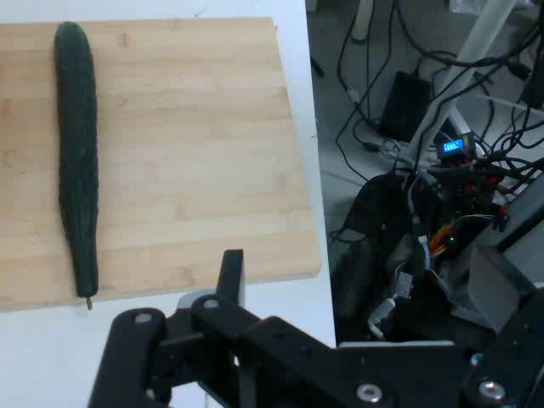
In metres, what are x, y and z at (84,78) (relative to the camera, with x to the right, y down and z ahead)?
(-0.203, -0.135, 0.559)

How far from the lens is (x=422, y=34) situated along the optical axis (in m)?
1.52

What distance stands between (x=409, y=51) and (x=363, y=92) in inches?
8.71

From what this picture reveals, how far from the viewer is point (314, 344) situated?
110 mm

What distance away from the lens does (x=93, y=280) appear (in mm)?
478

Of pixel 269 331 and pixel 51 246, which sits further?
pixel 51 246

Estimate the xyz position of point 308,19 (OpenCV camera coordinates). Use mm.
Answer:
(109, -554, 1552)

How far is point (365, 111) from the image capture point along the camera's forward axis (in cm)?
139.4

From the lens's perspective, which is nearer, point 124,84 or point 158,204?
point 158,204

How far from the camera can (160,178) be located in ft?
1.80

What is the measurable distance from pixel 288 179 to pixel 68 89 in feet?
0.83

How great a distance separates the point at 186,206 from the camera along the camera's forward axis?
1.763 ft

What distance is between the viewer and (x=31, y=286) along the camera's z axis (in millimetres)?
482

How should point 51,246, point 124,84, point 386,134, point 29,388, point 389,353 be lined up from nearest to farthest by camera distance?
1. point 389,353
2. point 29,388
3. point 51,246
4. point 124,84
5. point 386,134

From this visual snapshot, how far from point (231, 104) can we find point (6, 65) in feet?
0.86

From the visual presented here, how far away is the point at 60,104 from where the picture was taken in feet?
1.80

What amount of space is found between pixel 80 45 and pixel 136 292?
0.947ft

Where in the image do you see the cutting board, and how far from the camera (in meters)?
[195, 144], 0.575 meters

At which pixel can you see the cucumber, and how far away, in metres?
[76, 161], 0.516 metres
